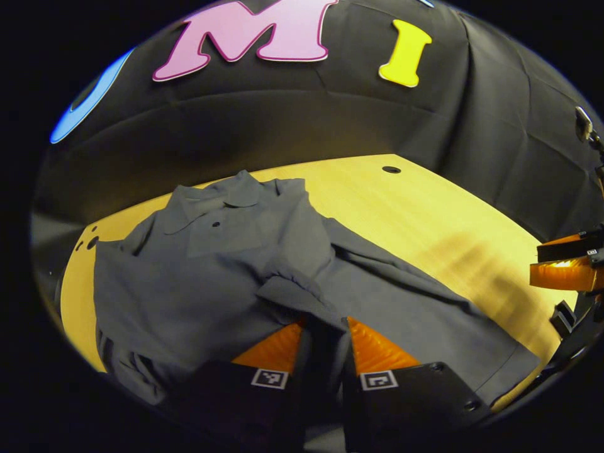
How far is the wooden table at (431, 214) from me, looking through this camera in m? ~0.319 metres
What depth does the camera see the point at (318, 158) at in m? ~0.521 metres
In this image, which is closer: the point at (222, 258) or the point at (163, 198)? The point at (222, 258)
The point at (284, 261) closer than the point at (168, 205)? Yep
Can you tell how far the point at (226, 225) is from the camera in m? ~0.297 metres
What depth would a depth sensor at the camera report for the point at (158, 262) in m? ~0.235 metres
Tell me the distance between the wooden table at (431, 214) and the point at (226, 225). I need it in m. ~0.359 metres
